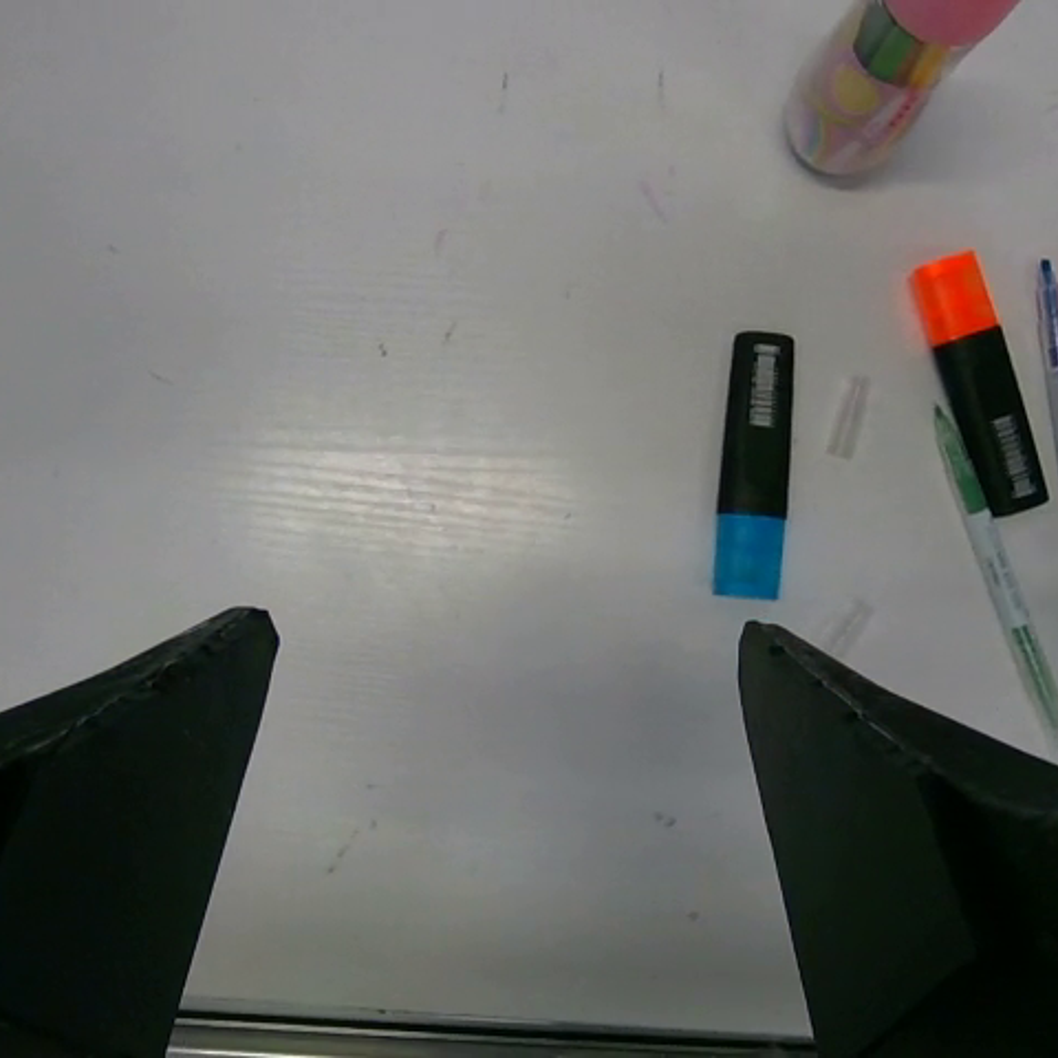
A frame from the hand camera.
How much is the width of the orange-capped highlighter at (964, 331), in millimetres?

26 mm

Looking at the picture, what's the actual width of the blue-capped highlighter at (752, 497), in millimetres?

26 mm

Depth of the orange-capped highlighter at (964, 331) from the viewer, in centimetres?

33.5 cm

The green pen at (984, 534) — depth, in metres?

0.345 m

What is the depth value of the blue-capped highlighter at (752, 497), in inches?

13.1 in

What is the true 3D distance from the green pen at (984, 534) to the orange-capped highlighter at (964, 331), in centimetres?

8.1 cm

